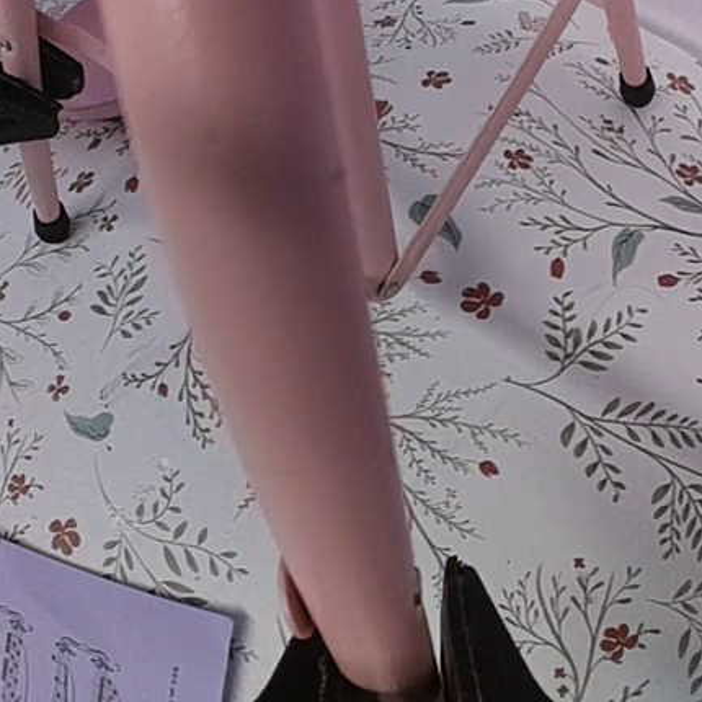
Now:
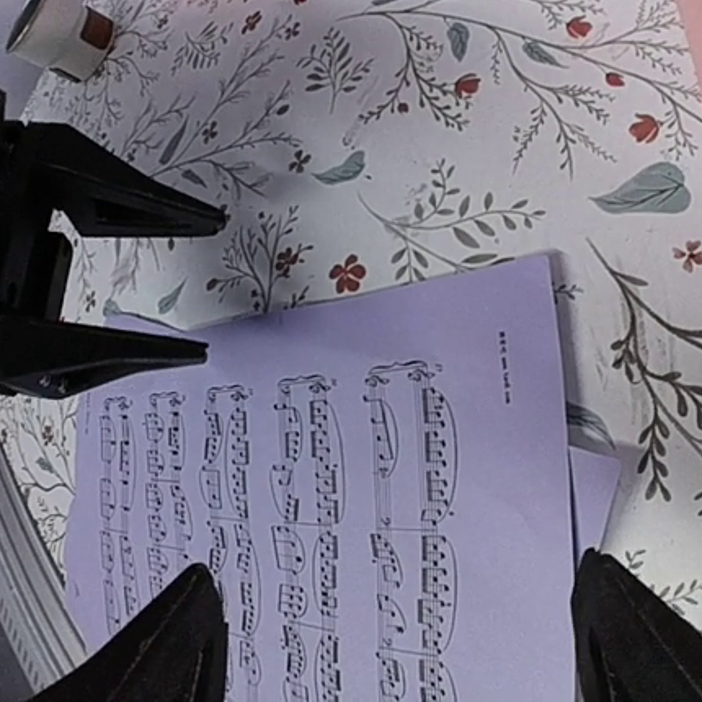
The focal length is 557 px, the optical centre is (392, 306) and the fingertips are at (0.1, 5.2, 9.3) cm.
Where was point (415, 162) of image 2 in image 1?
[153, 458]
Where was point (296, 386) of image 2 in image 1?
out of view
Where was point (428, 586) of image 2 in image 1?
out of view
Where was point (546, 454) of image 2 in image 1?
out of view
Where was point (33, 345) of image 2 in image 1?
out of view
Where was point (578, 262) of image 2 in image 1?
[262, 632]
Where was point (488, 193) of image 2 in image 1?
[205, 528]
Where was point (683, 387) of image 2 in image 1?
out of view
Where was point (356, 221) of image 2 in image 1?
[86, 486]
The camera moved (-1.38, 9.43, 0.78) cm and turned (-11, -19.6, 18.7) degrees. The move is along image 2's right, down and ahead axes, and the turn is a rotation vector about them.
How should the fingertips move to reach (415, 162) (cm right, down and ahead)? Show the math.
Same point in image 1: (153, 458)
Lens distortion: too large to triangulate
Depth by eye ~ 22.4 cm
Right of the camera = (x - centre x) * depth / focal length = (415 - 392) * 22.4 / 557 = 0.9 cm
Down from the camera = (y - centre y) * depth / focal length = (162 - 306) * 22.4 / 557 = -5.8 cm
From the fingertips = (right, down, depth) - fingertips = (0.9, -5.8, 22.4) - (0.1, 5.2, 9.3) = (0.8, -11.0, 13.1) cm
Between the fingers? no
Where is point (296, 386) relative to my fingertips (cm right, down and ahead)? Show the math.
Same point in image 1: out of view, so can't triangulate
Depth by eye ~ 22.8 cm
Right of the camera = (x - centre x) * depth / focal length = (296 - 392) * 22.8 / 557 = -3.9 cm
Down from the camera = (y - centre y) * depth / focal length = (386 - 306) * 22.8 / 557 = 3.3 cm
From the fingertips = (right, down, depth) - fingertips = (-3.9, 3.3, 22.8) - (0.1, 5.2, 9.3) = (-4.0, -1.9, 13.5) cm
Between the fingers? no
